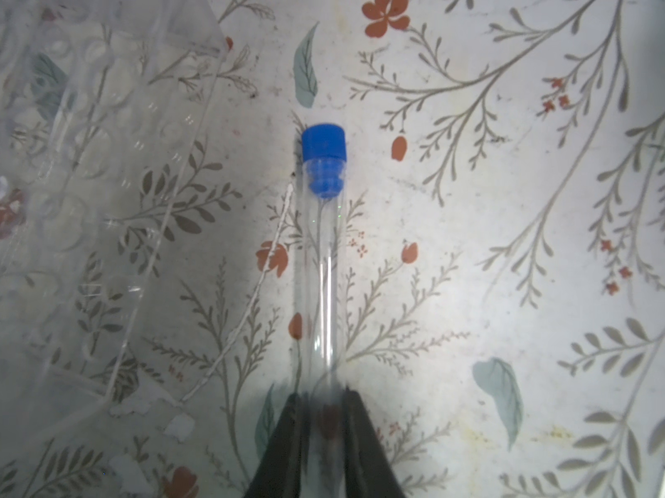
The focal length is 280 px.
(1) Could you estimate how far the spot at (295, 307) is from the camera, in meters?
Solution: 0.100
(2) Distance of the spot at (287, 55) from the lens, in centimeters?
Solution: 10.8
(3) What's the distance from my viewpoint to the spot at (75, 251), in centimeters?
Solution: 10.2
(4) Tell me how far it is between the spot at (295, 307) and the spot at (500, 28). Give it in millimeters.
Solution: 124
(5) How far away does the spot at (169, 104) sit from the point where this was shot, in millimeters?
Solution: 106
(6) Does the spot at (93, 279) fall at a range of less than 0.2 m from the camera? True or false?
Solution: True.
